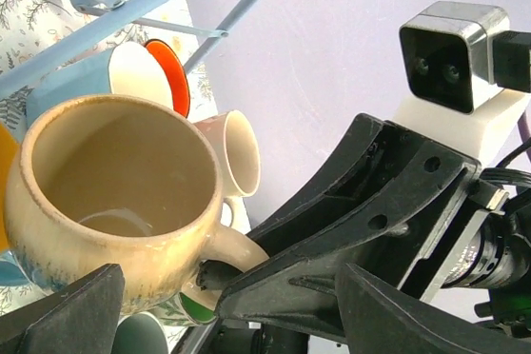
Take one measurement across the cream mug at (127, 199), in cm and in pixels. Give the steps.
True size ~ 9.7 cm
Endpoints: (15, 257), (215, 155)
Size in the image = sqrt((215 - 15)**2 + (257 - 155)**2) = 225 px
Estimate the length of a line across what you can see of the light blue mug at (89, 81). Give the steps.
True size ~ 11.1 cm
Endpoints: (33, 89), (163, 73)
Size in the image = sqrt((163 - 33)**2 + (89 - 73)**2) = 131 px
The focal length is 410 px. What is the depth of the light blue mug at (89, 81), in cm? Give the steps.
Depth = focal length * true size / size in the image = 410 * 11.1 / 131 = 34.7 cm
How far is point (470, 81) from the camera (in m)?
0.178
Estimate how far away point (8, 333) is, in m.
0.081
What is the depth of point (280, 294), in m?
0.182
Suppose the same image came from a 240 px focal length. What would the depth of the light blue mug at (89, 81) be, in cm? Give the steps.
Depth = focal length * true size / size in the image = 240 * 11.1 / 131 = 20.3 cm
